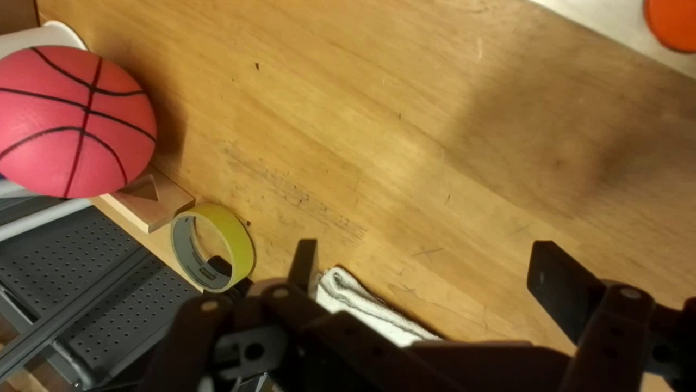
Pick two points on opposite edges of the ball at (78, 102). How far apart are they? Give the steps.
True span ≈ 11.0 cm
Endpoints: (78, 49), (78, 197)
Apparent span = 197 - 49 = 148 px
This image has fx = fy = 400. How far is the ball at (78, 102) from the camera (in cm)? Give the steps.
Depth = focal length × true span / apparent span = 400 × 11.0 / 148 = 29.7 cm
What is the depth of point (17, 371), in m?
0.835
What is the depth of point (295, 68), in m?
0.260
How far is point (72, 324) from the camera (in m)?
0.903
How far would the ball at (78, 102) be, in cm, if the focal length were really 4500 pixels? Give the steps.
Depth = focal length × true span / apparent span = 4500 × 11.0 / 148 = 334.5 cm
